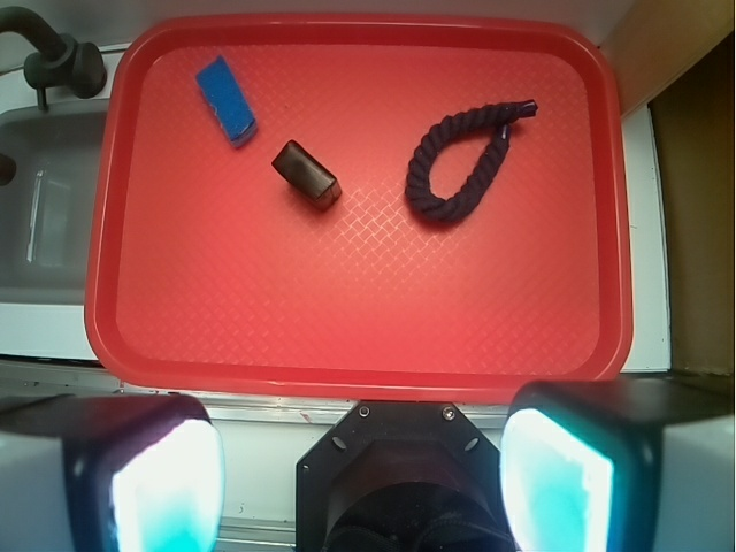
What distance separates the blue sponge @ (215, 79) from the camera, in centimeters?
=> Estimated at 29.9 cm.
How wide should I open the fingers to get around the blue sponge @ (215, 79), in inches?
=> Approximately 1.0 in.
